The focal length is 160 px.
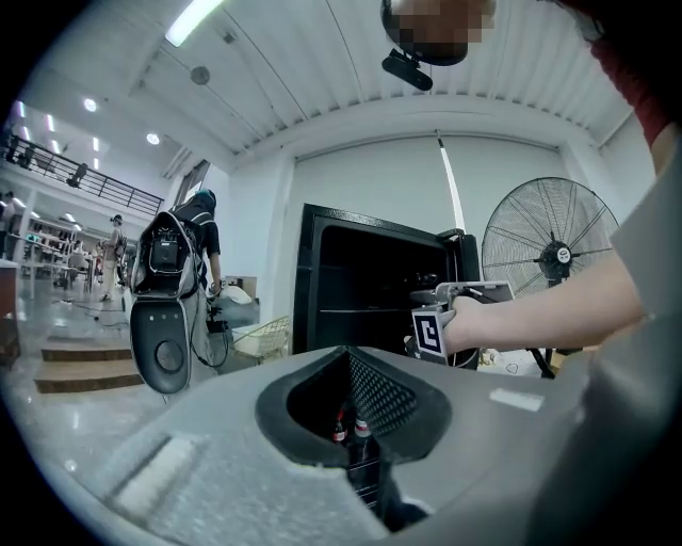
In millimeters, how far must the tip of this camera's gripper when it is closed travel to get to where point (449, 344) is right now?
129

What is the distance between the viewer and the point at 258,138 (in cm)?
173.0

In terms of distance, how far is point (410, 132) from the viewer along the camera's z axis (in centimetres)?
137.4

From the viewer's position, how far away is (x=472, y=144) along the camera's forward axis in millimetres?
1164

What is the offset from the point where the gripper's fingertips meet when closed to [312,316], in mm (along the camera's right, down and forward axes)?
(-52, 16, 120)

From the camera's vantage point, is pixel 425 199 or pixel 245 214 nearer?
pixel 425 199

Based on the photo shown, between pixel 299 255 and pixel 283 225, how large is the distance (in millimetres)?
1657

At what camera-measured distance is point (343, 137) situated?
1547mm

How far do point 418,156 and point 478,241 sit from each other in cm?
102.1

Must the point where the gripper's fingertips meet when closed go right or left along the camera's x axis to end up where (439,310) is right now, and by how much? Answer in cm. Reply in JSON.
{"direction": "right", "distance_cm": 10.3}

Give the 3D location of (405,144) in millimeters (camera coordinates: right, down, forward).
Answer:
(671, -1340, 1403)

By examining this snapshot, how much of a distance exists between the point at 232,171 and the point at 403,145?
2506mm

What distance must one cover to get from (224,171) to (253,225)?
4.561 feet

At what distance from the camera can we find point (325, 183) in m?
1.628

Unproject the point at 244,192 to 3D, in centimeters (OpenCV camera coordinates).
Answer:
(-129.2, -101.2, 180.4)

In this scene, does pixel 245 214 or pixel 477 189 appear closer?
pixel 477 189

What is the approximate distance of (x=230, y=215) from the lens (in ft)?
5.951

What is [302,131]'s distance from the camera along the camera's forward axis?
155.1cm

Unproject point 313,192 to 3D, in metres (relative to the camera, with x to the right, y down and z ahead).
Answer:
(-0.320, -0.849, 1.659)

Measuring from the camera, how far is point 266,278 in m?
1.489

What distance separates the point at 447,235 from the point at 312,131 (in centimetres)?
202.2

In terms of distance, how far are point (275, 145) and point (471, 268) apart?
2.464m

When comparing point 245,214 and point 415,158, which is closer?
point 415,158

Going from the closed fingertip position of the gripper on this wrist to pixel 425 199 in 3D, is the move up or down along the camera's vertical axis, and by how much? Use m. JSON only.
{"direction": "up", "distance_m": 0.675}

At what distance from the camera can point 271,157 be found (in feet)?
5.797

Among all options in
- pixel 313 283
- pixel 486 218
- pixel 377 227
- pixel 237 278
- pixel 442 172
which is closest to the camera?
pixel 313 283

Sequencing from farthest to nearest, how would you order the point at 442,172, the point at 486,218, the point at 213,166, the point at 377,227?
the point at 213,166 → the point at 442,172 → the point at 486,218 → the point at 377,227
